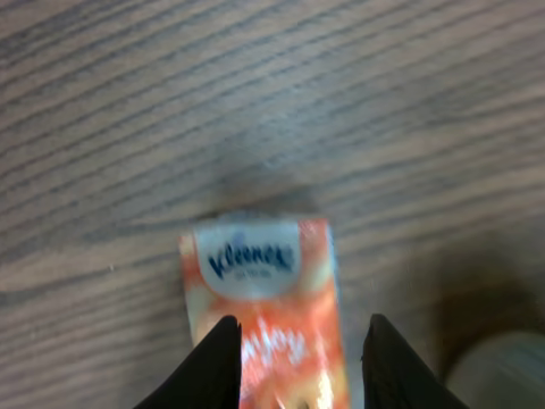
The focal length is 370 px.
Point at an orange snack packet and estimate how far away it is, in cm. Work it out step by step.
Position in the image: (258, 261)
Edges: (190, 324), (337, 309)
Span in pixels = sqrt((337 - 190)**2 + (324 - 309)**2) = 148 px
Physical span ~ 5.1 cm
Distance = focal length * physical span / span in pixels = 370 * 5.1 / 148 = 12.7 cm
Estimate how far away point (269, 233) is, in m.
0.127
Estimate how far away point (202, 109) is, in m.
0.144
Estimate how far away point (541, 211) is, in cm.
15.9
